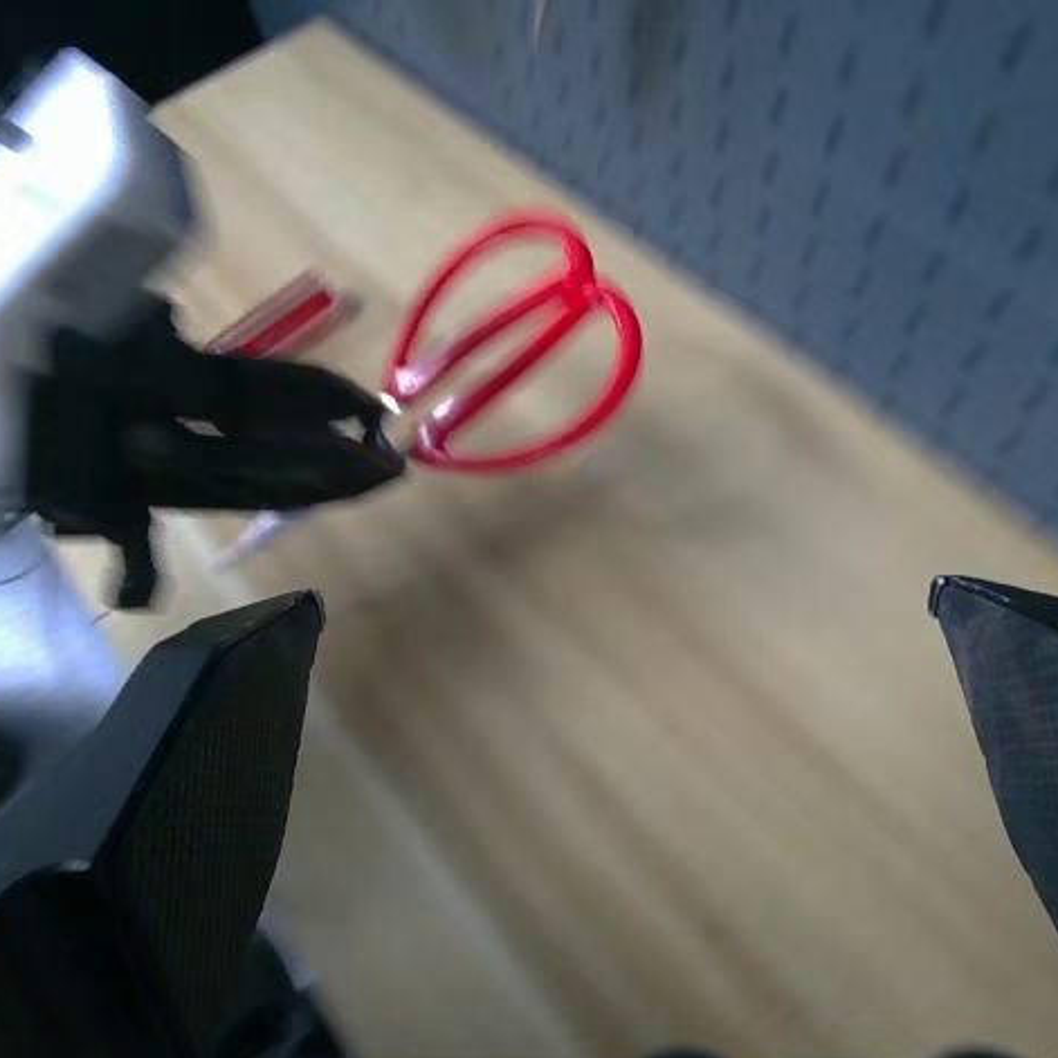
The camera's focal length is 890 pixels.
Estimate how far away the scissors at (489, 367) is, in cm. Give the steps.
Real size ~ 7.7 cm
Endpoints: (411, 425), (606, 281)
Size in the image = sqrt((606 - 411)**2 + (425 - 281)**2) = 242 px
Depth = focal length * real size / size in the image = 890 * 7.7 / 242 = 28.3 cm
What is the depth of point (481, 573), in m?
0.340
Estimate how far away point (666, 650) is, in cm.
31.9
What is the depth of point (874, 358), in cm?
33.4
